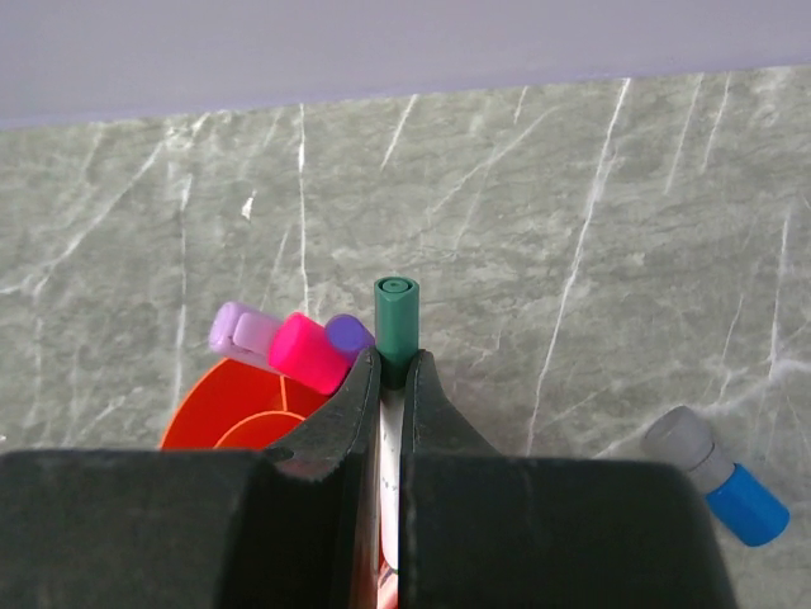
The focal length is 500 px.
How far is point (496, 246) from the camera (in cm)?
32.9
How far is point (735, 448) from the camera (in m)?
0.27
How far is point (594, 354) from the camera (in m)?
0.30
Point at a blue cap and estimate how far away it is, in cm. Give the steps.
Position in the image: (741, 501)
Edges: (729, 528), (767, 489)
Size in the image = √((767 − 729)² + (528 − 489)²) = 54 px
Physical size ≈ 2.7 cm
Depth = focal length × physical size ÷ size in the image = 500 × 2.7 ÷ 54 = 25.0 cm
